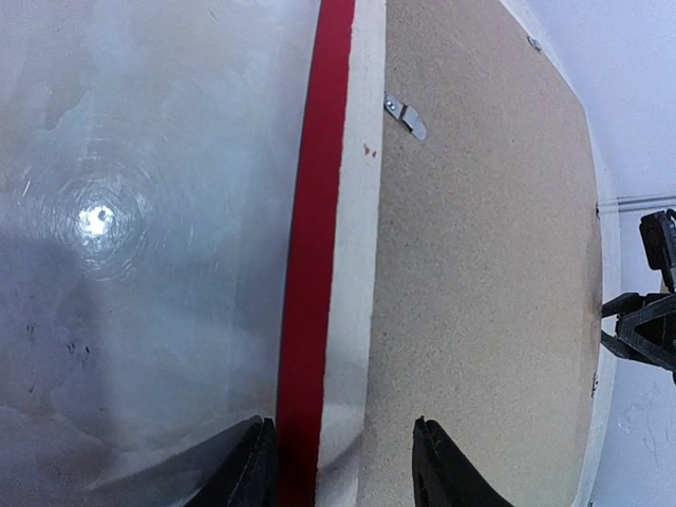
The 3D distance between point [58, 277] and point [62, 423] comes to 0.033 metres.
As for point [161, 240] and point [417, 83], the farther away is point [417, 83].
The depth at point [371, 397] is 0.112 metres.
From the camera's viewpoint, the farther of point [315, 488] and point [462, 368] is point [462, 368].
